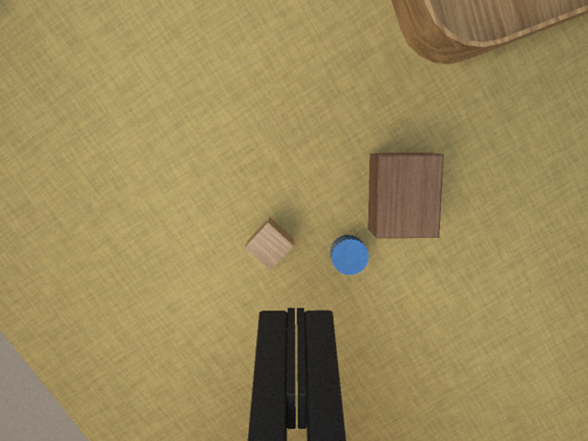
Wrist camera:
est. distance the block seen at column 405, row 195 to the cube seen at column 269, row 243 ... 3.6 in
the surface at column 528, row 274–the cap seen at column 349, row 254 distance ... 5.2 in
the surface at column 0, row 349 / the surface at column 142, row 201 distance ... 44.8 in
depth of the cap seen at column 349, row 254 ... 11.5 in
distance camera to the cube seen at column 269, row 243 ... 11.1 in
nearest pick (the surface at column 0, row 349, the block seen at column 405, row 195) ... the block seen at column 405, row 195
